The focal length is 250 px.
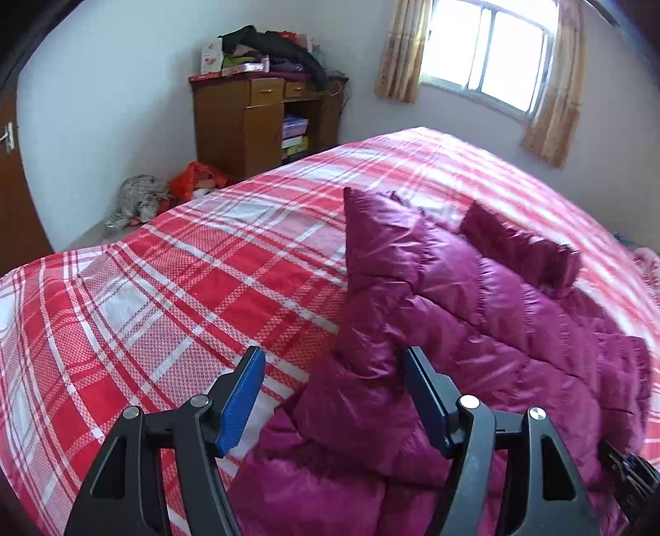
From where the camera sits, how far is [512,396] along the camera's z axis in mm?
95

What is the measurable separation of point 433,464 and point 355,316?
8.1cm

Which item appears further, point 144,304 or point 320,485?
point 144,304

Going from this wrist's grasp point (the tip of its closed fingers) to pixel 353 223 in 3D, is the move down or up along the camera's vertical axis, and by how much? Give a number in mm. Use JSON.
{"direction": "up", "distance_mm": 73}

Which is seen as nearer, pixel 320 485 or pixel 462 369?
pixel 320 485

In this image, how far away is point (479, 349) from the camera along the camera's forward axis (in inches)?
4.34

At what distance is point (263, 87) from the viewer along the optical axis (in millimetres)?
1052

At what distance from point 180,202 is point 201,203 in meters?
1.346

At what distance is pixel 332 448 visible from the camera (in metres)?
0.098

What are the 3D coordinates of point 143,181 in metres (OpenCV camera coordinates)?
(-1.127, -0.617, 1.115)

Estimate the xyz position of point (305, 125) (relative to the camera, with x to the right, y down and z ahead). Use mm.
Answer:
(-199, -1179, 1610)

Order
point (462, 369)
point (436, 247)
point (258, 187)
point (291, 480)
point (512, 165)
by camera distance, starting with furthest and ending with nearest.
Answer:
point (512, 165) > point (258, 187) > point (436, 247) > point (462, 369) > point (291, 480)

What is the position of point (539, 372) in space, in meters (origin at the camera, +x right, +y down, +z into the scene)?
(0.114, 0.048, 0.099)

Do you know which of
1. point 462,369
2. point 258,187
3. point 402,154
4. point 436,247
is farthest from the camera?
point 402,154

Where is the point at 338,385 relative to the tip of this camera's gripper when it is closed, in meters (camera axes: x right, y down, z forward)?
(0.003, 0.010, -0.023)

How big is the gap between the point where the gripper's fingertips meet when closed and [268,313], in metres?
0.059

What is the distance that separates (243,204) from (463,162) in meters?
0.640

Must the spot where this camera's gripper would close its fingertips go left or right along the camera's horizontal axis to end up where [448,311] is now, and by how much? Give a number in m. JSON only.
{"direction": "right", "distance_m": 0.060}

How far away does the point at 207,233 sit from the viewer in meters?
0.224

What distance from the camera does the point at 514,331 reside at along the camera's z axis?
0.112 meters

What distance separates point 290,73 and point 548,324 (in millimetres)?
1717

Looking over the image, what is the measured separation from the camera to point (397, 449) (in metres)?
0.091

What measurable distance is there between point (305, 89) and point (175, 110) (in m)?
0.872

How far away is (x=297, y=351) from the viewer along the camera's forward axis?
0.153 m

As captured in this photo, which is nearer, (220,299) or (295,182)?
(220,299)

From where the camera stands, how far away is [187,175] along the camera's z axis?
119.9cm

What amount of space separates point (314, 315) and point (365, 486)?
0.373 feet
